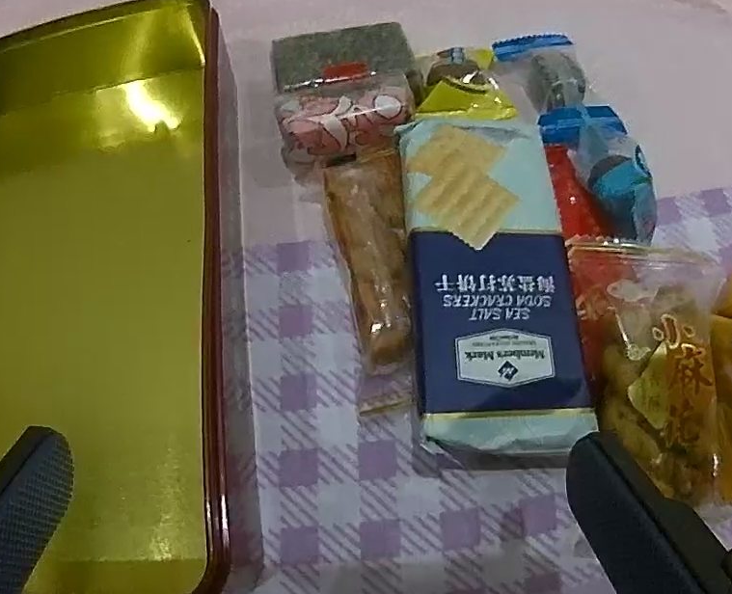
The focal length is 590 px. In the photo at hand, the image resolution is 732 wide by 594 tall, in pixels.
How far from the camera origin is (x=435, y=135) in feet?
0.667

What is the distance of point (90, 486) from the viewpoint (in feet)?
0.607

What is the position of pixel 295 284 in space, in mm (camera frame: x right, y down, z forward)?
(-26, -4, 218)

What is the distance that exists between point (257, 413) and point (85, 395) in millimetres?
66

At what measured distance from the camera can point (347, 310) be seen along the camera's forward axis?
0.212m

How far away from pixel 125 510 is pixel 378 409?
0.307 feet

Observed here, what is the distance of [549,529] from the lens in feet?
0.580

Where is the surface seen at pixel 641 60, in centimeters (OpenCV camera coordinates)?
(14.3, -11.7, 26.2)

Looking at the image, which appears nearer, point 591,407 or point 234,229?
point 591,407

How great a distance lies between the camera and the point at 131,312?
0.701 feet

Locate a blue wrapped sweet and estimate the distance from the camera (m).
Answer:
(605, 167), 0.205 m

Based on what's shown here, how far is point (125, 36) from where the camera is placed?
232 mm

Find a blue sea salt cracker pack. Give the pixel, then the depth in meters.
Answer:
(494, 283), 0.181 meters

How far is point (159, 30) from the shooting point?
0.233 meters

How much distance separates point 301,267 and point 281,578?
0.111m

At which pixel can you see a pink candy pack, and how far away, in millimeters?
(344, 119), 212 millimeters

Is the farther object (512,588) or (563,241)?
(563,241)

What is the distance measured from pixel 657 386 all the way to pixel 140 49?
0.249 meters

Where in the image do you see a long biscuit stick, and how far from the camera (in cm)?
(373, 263), 19.7 cm

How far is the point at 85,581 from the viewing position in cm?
17.0

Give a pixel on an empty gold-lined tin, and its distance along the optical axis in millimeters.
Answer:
(45, 283), 220 millimeters
